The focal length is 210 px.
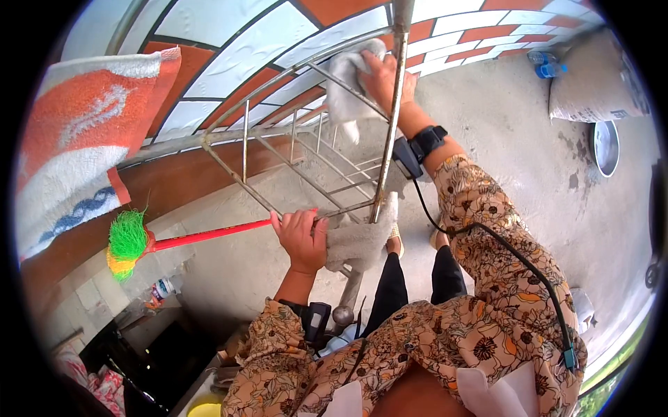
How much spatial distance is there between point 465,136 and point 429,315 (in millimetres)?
851

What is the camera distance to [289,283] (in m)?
0.347

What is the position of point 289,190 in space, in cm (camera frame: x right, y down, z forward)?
(-27.3, -11.7, 112.9)

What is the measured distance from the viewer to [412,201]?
37.33 inches

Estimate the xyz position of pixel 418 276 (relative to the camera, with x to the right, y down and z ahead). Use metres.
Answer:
(0.425, 0.353, 1.074)

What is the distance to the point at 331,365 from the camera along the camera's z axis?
232 mm

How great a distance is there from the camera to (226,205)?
1324 mm

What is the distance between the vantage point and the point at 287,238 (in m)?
0.342

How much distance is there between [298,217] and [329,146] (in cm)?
66.0

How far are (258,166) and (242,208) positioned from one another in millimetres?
621

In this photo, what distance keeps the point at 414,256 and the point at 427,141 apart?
0.857 metres

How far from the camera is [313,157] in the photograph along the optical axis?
1016 mm

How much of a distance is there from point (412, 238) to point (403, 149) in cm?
78.5

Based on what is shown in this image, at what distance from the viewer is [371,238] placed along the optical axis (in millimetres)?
326

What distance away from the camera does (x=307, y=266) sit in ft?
1.130

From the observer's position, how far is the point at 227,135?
1.385ft

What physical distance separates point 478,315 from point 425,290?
1.056 meters

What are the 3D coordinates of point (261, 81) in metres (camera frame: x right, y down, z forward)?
(-0.136, -0.226, 0.300)
